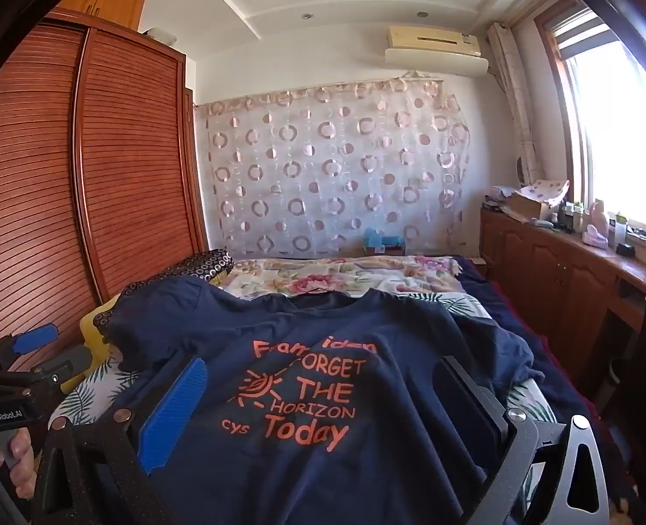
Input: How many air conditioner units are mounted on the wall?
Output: One
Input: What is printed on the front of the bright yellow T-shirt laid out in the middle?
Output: The T-shirt is navy blue, not yellow; it has orange lettering.
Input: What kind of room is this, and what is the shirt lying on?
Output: A bedroom; the shirt is on a bed.
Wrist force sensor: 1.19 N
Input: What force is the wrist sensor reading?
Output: 1.19 N
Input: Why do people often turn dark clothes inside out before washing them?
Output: To help reduce fading and wear on the outside.
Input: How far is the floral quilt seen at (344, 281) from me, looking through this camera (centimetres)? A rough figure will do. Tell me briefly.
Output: 123 cm or so.
